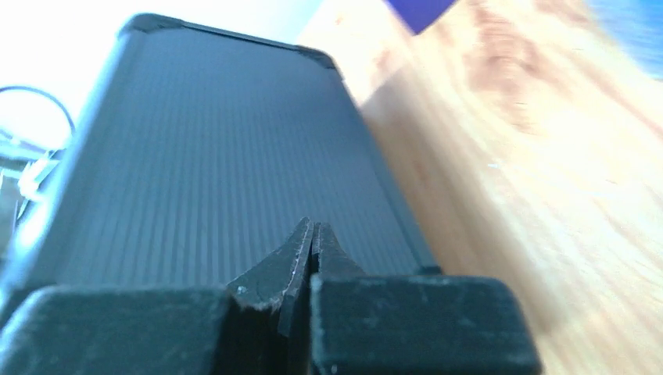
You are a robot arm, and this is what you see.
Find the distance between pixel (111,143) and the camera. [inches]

Pixel (111,143) lies at roughly 7.6 in from the camera.

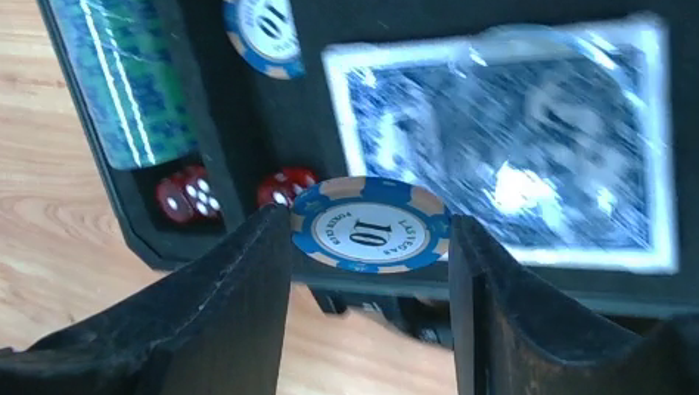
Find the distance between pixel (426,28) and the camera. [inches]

Pixel (426,28) lies at roughly 6.5 in from the camera.

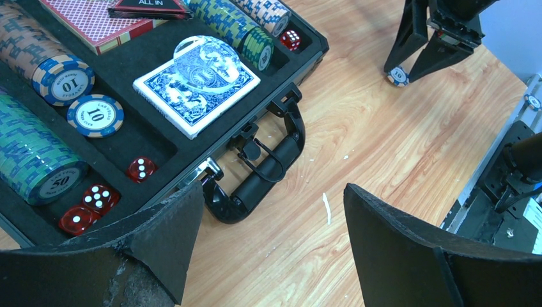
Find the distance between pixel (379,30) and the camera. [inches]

Pixel (379,30) lies at roughly 18.4 in from the camera.

